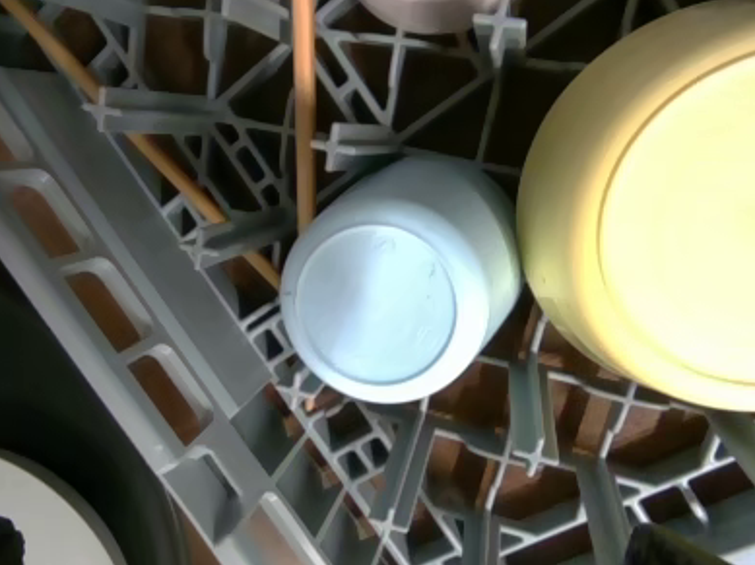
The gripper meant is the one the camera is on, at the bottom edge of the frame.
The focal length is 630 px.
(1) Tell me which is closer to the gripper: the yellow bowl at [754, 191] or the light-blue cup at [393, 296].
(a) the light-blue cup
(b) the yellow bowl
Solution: (a) the light-blue cup
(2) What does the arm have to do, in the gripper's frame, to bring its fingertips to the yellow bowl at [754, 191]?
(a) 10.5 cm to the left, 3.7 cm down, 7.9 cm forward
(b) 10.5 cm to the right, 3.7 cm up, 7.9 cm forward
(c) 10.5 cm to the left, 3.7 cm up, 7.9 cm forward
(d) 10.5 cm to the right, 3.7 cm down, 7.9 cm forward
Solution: (b) 10.5 cm to the right, 3.7 cm up, 7.9 cm forward
